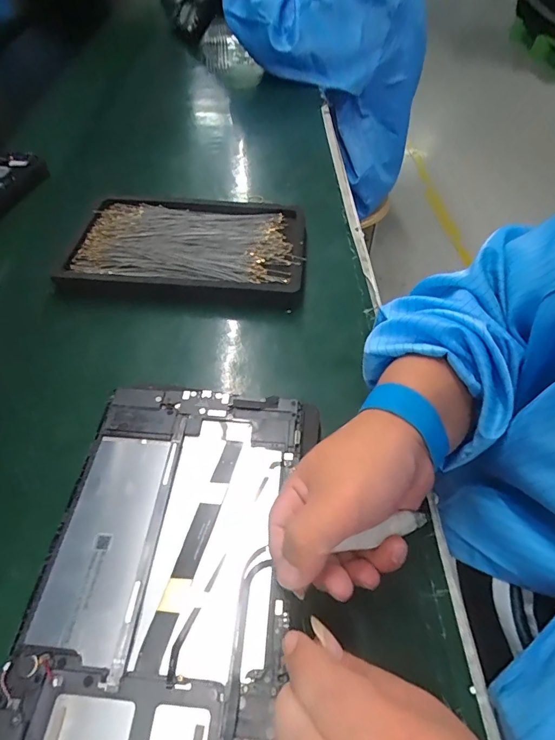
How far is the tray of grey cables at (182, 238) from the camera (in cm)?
47.6
